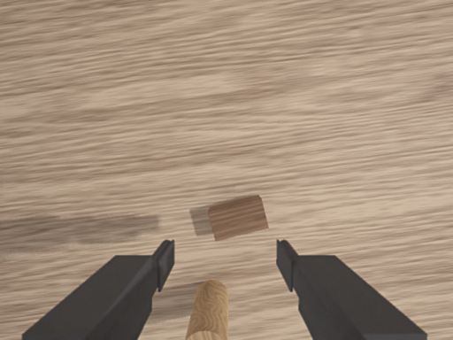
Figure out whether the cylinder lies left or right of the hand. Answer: Going by the photo, left.
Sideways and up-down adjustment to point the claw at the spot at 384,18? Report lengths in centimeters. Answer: 17.8 cm right and 21.7 cm up in the tool frame.
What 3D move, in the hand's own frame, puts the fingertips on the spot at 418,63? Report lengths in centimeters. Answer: I'd say 21.7 cm right, 16.7 cm up and 11.1 cm forward.
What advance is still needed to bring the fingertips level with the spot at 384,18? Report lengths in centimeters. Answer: About 11.1 cm along the axis.
